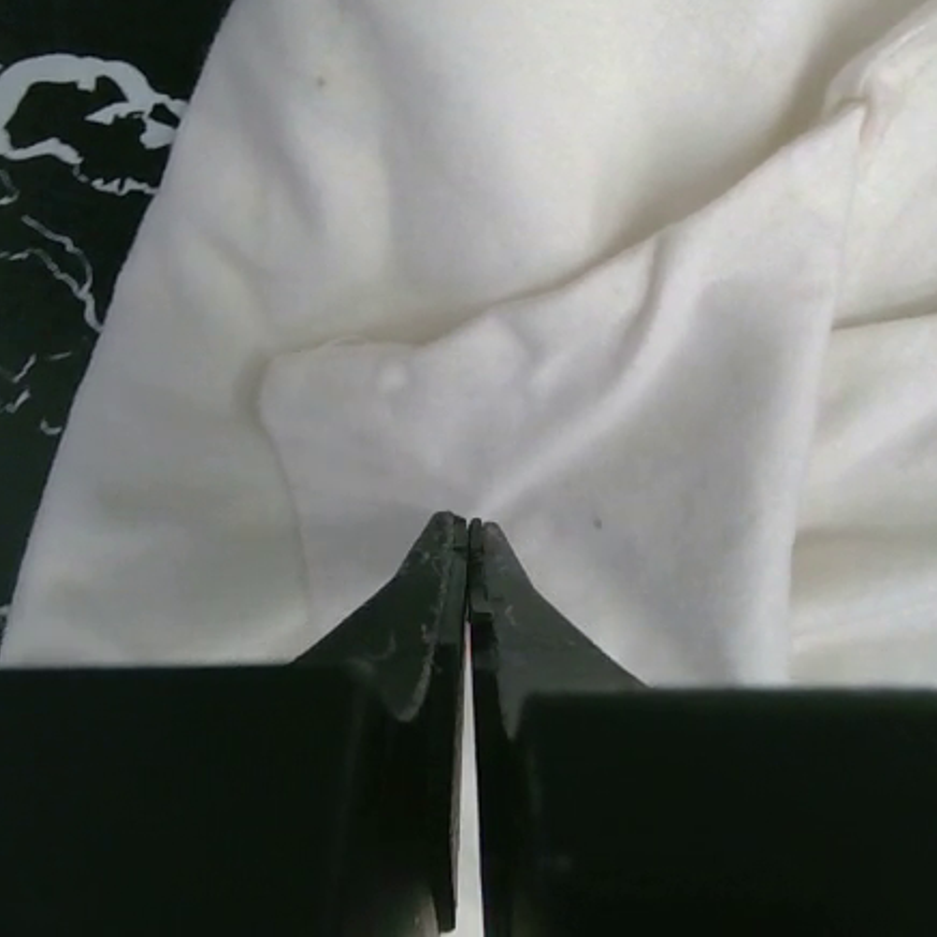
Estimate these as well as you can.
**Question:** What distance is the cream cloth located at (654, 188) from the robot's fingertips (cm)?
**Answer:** About 6.6 cm.

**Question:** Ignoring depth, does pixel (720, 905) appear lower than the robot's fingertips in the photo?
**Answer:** Yes.

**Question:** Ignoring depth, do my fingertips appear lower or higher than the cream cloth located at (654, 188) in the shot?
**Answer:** Lower.

